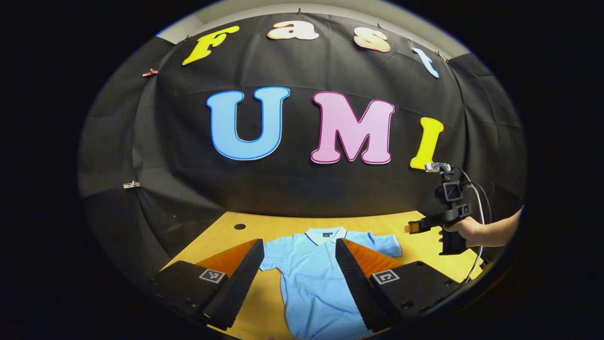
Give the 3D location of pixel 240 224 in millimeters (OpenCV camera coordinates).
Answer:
(-289, 259, 611)

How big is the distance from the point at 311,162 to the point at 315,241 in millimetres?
335

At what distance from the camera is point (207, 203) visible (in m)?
0.63

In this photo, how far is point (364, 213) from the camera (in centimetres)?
68.9

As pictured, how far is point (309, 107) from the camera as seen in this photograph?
1.656ft

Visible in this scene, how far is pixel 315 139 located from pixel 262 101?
10.17 inches

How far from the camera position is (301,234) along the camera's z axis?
564 mm

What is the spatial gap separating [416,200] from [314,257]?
649mm

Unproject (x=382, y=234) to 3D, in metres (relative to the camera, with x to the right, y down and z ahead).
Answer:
(0.322, 0.289, 0.529)

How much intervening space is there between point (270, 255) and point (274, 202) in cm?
28.4

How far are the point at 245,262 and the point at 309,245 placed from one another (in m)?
0.45

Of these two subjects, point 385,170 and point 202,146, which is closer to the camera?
point 202,146

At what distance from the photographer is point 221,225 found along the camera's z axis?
576mm

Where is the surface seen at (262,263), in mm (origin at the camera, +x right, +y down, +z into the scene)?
(-132, 315, 379)

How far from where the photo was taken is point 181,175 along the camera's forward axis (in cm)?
55.5

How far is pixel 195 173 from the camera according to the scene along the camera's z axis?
22.11 inches

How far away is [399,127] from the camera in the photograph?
0.53 m

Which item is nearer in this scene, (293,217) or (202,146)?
(202,146)

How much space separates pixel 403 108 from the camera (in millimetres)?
494

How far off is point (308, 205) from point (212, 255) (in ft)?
1.54
